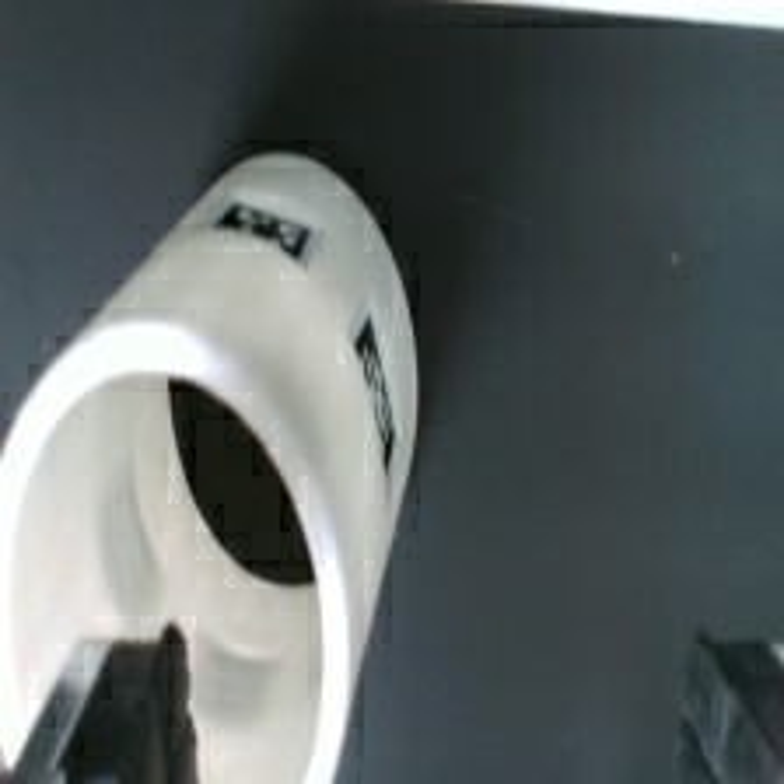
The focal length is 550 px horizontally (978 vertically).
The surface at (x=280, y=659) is four centimetres above the table.
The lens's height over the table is nineteen centimetres.
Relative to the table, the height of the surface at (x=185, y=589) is three centimetres.
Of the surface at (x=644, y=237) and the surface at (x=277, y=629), the surface at (x=277, y=629) is higher.
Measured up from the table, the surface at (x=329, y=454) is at nine centimetres.
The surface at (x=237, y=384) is ten centimetres above the table.
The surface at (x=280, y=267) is seven centimetres above the table.
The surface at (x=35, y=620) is nine centimetres above the table.
